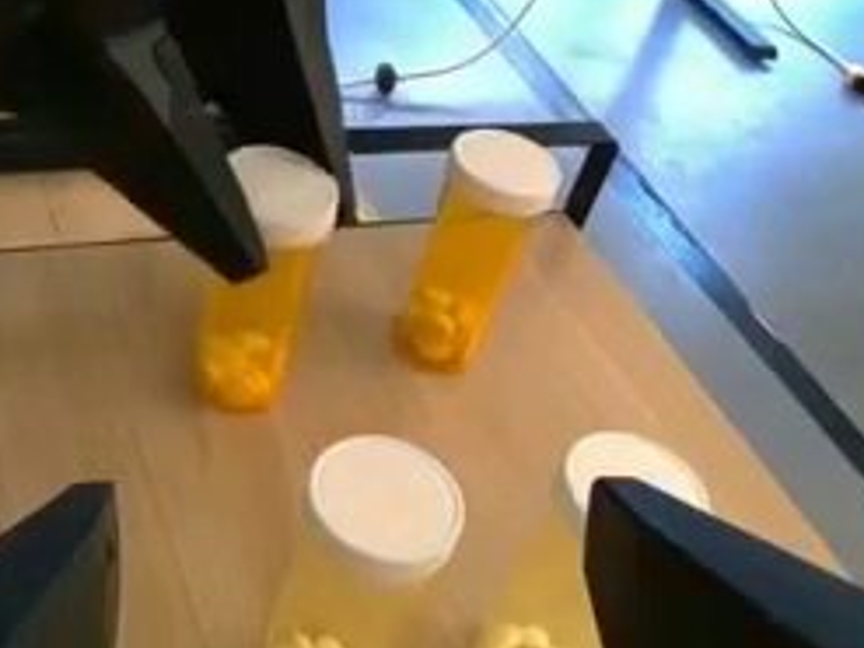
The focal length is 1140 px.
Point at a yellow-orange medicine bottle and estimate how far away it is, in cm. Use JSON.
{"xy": [386, 506], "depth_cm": 18.3}
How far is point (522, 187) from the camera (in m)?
0.262
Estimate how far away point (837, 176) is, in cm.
248.5
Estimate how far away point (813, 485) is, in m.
1.751
